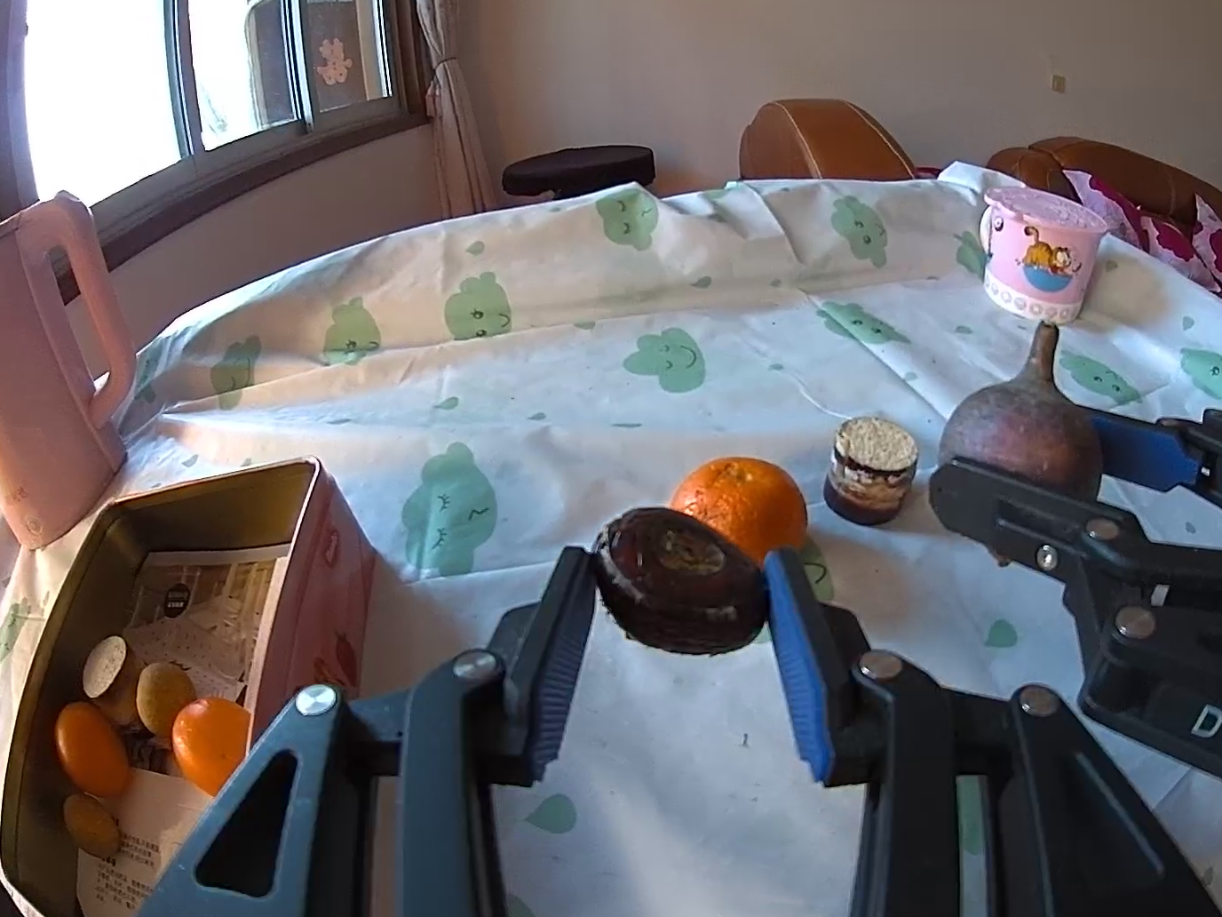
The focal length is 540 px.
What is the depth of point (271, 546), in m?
0.188
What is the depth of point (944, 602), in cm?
16.4
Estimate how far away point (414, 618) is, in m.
0.167
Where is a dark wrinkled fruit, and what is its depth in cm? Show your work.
Location: (681, 595)
Edge pixels: (594, 544), (762, 628)
Apparent size = √((762 − 594)² + (628 − 544)²) = 188 px
Physical size ≈ 4.0 cm
Depth = focal length × physical size ÷ apparent size = 540 × 4.0 ÷ 188 = 11.5 cm
